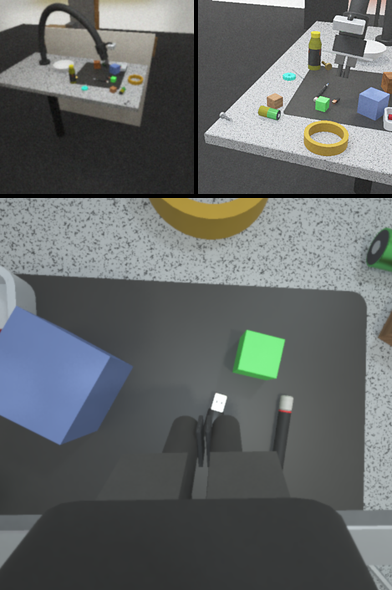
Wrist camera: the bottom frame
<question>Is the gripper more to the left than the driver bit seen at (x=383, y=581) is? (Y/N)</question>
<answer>Y.</answer>
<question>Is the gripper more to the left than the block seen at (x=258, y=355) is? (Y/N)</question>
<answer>Y.</answer>
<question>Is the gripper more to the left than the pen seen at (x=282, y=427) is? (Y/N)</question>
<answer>Y.</answer>
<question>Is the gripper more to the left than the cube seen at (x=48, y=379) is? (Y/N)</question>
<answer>N.</answer>
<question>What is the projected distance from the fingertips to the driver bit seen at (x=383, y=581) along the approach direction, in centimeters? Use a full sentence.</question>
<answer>The forward offset of the driver bit seen at (x=383, y=581) from the gripper's fingertips along the gripper's axis is 2.8 cm.</answer>
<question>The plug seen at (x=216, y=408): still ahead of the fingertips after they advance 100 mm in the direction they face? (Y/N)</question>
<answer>N.</answer>
